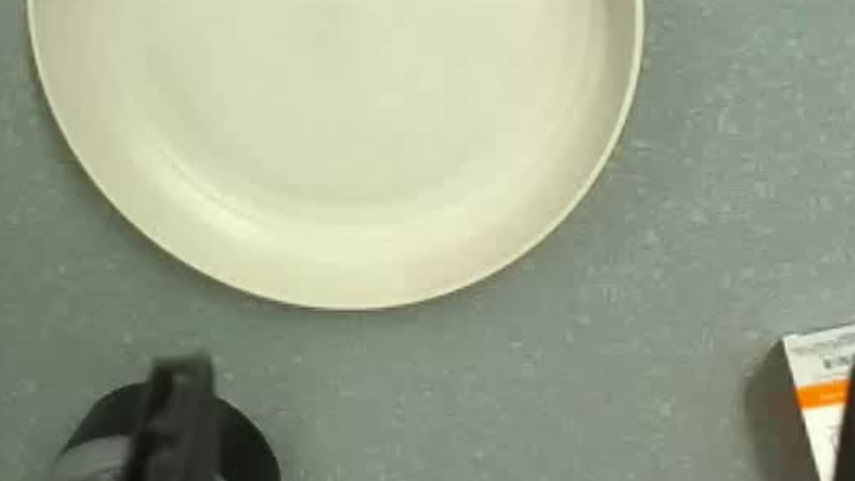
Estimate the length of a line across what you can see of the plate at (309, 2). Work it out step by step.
Physical size ≈ 25.2 cm
Edges: (28, 2), (642, 2)
Apparent size = 642 - 28 = 614 px
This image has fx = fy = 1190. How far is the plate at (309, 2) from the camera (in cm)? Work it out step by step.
Depth = focal length * physical size / apparent size = 1190 * 25.2 / 614 = 48.8 cm
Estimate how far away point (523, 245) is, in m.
0.504
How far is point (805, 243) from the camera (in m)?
0.508
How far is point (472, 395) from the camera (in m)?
0.578
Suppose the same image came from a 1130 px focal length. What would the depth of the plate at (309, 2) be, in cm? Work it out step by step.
Depth = focal length * physical size / apparent size = 1130 * 25.2 / 614 = 46.4 cm
